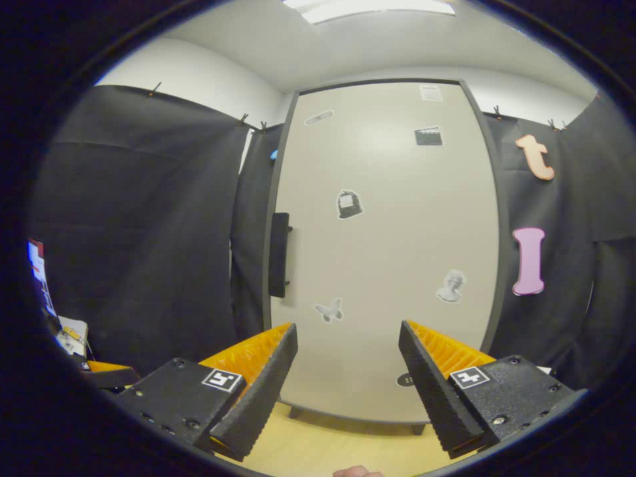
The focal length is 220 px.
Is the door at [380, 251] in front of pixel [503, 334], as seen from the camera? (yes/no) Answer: Yes.
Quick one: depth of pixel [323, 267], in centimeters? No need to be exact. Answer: Around 33 cm.
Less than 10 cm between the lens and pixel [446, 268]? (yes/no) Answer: No.
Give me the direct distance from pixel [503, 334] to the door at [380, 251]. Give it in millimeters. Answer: Around 902 mm.
